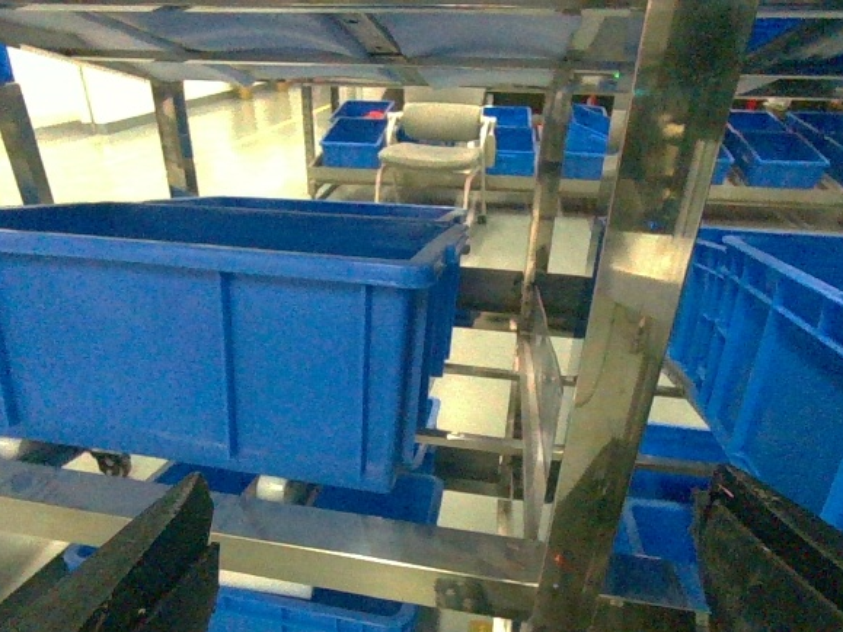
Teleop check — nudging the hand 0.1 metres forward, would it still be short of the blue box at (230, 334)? Yes.
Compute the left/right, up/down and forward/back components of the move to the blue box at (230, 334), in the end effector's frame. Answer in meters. Left 0.132 metres; down 0.121 metres; forward 0.290 metres.
